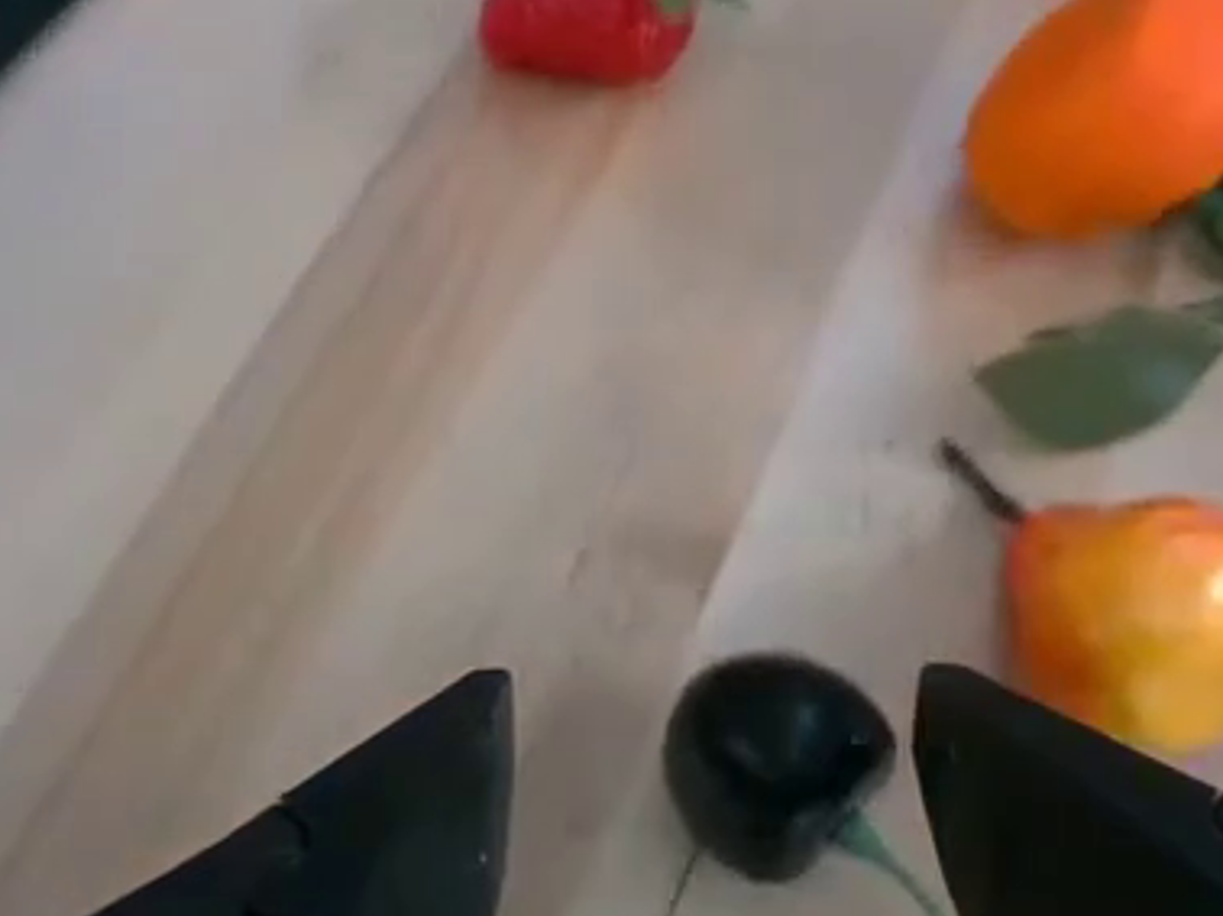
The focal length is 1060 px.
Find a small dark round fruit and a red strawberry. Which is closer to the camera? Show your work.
Small dark round fruit: pixel (778, 733), depth ≈ 11.5 cm
Red strawberry: pixel (574, 21), depth ≈ 16.4 cm
Comparison: 11.5 < 16.4
Closer: small dark round fruit
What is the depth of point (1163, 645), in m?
0.117
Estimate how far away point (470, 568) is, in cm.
14.1
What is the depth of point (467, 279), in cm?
16.1
